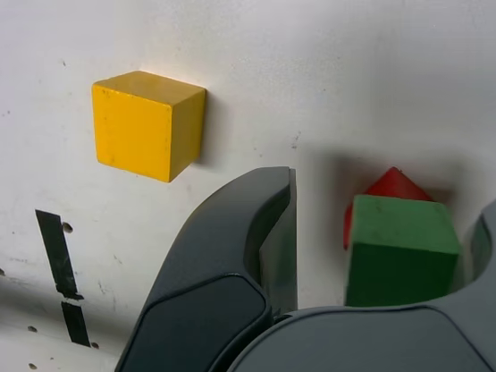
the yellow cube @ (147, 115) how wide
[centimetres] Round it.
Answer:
Around 5 centimetres, I'd say.
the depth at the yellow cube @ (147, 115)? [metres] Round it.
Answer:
The yellow cube @ (147, 115) sits about 0.16 metres away.
